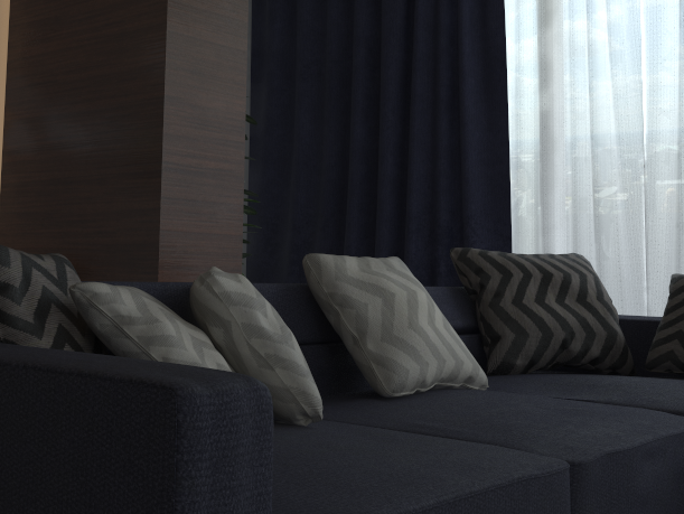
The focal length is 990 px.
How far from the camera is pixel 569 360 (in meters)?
3.47

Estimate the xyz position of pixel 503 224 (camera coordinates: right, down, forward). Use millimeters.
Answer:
(739, -154, 4634)

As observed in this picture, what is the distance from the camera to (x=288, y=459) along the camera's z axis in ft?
5.55

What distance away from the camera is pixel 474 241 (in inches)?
184

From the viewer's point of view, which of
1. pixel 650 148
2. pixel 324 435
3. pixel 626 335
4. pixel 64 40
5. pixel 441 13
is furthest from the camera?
pixel 441 13

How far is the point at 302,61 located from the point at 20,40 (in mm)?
1636

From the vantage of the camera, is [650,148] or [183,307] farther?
[650,148]

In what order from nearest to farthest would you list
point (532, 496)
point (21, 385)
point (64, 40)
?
1. point (21, 385)
2. point (532, 496)
3. point (64, 40)

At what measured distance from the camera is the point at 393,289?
2.78 metres

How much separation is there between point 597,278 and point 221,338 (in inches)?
77.6

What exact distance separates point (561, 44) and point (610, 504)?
291 cm

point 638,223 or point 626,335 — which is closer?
point 626,335

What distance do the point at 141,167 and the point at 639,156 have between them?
6.96 feet

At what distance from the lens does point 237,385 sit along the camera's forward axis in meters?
1.29

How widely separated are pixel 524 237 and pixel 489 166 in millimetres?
369

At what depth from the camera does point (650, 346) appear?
3.45 metres

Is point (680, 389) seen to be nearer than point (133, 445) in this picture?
No

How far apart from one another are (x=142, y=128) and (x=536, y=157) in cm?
191

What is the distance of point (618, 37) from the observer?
14.4ft

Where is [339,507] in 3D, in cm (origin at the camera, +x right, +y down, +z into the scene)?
(-1, 36, 146)

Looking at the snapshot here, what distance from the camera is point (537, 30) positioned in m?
4.56

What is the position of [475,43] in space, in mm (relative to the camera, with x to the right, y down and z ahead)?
(639, -1027, 4735)

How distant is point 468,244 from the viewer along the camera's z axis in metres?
4.69
